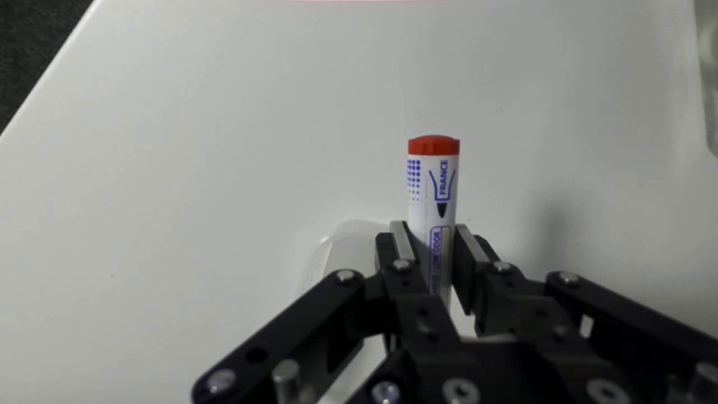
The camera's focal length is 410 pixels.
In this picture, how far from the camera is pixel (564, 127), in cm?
It's about 26.1 centimeters away.
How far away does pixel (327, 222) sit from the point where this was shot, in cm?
I'd estimate 27.7 centimeters.
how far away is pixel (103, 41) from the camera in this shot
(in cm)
About 23.8 centimeters from the camera.
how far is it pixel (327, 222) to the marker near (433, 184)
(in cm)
It's about 13.7 centimeters.
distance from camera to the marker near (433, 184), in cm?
About 15.0 centimeters from the camera.
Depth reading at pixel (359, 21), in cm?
Its depth is about 23.9 centimeters.
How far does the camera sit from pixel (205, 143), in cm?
Roughly 25.8 centimeters.
